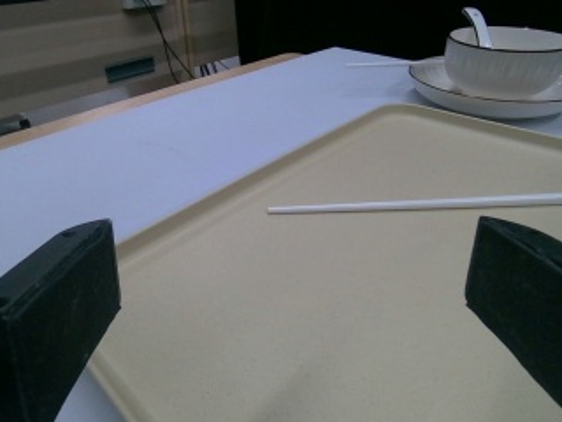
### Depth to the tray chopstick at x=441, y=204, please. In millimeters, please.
272 mm

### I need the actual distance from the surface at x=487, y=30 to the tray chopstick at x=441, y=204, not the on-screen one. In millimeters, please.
276 mm

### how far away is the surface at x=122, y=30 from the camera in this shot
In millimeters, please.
1374 mm

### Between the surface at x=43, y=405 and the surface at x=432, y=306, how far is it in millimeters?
182 mm

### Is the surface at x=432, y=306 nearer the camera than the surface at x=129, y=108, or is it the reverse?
the surface at x=432, y=306

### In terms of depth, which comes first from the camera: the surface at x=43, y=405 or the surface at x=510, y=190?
the surface at x=43, y=405

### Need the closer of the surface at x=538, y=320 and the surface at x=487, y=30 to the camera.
the surface at x=538, y=320

